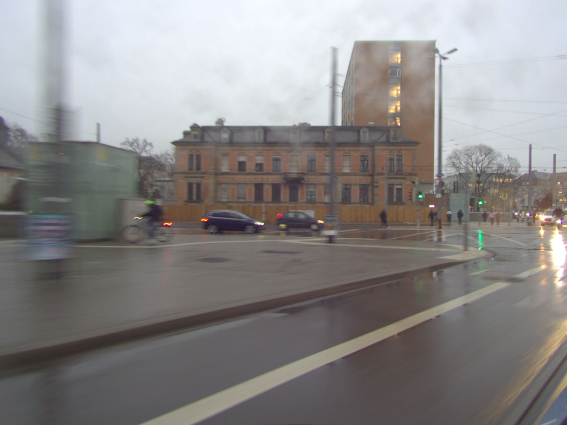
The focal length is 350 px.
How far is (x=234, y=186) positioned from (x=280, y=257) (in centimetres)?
4328

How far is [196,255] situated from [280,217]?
57.2ft

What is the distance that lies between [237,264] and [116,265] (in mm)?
2947

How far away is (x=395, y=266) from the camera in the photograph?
9.01m

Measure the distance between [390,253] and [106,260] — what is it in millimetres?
8628

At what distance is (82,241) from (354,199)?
4071 centimetres

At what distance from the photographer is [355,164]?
168 ft

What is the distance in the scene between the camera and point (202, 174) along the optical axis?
2062 inches

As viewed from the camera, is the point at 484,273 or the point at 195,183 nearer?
the point at 484,273

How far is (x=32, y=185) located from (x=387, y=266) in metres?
15.4

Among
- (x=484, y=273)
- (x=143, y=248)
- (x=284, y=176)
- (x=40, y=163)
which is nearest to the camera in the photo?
(x=484, y=273)

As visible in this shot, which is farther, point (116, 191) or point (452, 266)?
point (116, 191)

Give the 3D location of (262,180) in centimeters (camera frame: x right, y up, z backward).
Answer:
(-302, 457, -5234)

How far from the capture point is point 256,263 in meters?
9.10

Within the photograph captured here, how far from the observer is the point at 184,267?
27.1 ft

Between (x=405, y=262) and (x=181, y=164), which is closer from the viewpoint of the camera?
(x=405, y=262)

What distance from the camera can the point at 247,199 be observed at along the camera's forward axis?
172 feet

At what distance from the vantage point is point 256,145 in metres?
52.4

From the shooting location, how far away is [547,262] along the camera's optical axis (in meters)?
10.5

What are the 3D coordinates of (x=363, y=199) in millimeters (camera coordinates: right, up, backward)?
(13108, 2038, -57166)

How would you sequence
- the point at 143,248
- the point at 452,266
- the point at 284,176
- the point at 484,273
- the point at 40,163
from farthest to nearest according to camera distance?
the point at 284,176 → the point at 40,163 → the point at 143,248 → the point at 452,266 → the point at 484,273

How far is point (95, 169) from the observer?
50.1ft

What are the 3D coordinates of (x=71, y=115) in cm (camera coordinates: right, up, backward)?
(-406, 179, -690)
